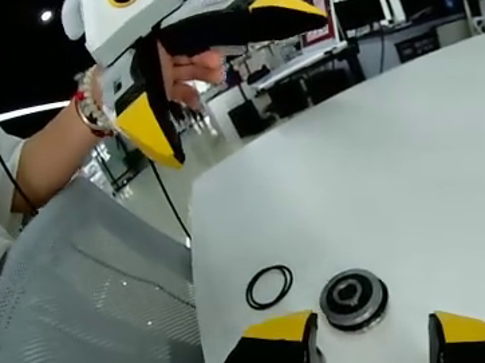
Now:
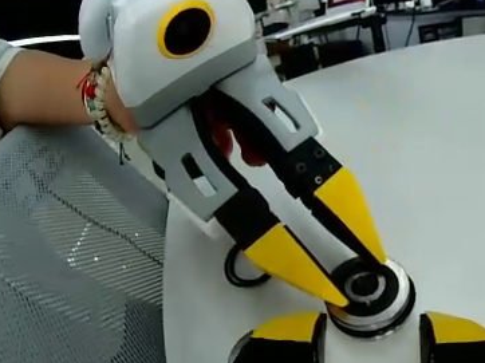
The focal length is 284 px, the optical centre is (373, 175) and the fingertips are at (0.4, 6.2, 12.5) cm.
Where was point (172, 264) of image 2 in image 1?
[203, 302]
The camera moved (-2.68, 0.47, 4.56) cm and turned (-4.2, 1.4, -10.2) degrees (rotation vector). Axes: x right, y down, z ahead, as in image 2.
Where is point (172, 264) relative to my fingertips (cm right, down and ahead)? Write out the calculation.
Match in image 1: (203, 302)
Lens distortion: too large to triangulate
Depth by eye ≈ 17.3 cm
Right of the camera ≈ -15.8 cm
Down from the camera ≈ 7.0 cm
From the fingertips = (right, down, depth) - fingertips = (-15.8, 7.0, 17.3) - (0.4, 6.2, 12.5) = (-16.2, 0.8, 4.8) cm
Is that point where the fingertips would close? no
